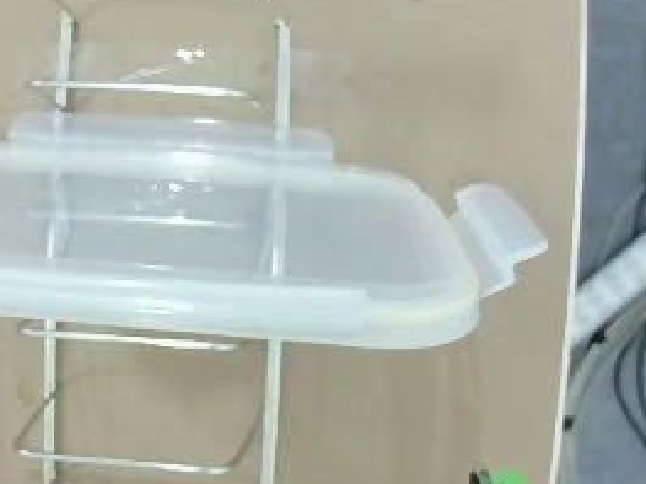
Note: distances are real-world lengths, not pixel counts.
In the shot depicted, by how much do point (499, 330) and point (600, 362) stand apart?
1120mm

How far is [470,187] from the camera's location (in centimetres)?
36.3

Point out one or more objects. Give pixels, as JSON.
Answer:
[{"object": "lids", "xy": [111, 237]}]

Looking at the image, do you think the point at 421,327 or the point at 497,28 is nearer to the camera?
the point at 421,327

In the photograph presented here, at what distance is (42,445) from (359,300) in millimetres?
193

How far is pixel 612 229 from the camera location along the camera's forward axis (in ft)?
4.592

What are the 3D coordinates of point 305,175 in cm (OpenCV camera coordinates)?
(-0.7, -2.6, 34.9)

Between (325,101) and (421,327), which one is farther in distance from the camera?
(325,101)

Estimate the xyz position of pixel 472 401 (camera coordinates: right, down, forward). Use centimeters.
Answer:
(6.4, 6.6, 36.7)

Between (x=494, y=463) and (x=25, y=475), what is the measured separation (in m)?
0.201

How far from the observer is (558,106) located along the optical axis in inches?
14.47

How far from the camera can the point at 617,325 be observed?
4.594 feet

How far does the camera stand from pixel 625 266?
4.548ft

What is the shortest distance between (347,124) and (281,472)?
146mm

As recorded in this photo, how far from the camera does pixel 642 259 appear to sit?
54.61 inches

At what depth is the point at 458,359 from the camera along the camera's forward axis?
1.200ft

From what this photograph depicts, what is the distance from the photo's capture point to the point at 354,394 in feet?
1.190
